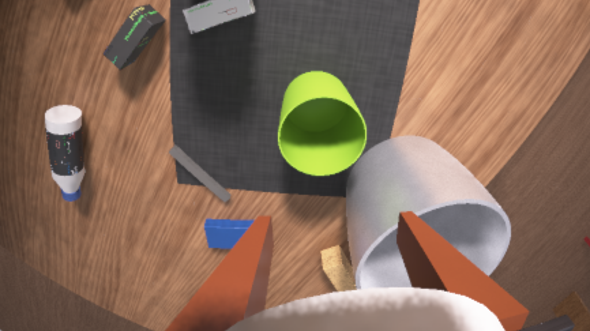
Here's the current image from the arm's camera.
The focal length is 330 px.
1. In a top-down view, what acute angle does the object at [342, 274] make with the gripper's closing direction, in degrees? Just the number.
68
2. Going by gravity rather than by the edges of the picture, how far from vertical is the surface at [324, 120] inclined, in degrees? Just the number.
89
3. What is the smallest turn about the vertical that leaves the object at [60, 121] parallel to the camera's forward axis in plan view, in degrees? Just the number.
16
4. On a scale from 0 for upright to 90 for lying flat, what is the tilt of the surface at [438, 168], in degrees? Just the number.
3
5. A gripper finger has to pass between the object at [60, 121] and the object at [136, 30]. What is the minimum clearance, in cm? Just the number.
9.9
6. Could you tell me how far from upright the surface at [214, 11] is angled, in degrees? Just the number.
90
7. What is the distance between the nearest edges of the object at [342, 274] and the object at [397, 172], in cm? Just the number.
5.2
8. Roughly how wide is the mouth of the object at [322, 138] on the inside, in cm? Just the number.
7.5
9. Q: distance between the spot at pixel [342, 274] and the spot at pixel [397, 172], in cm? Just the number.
21.2
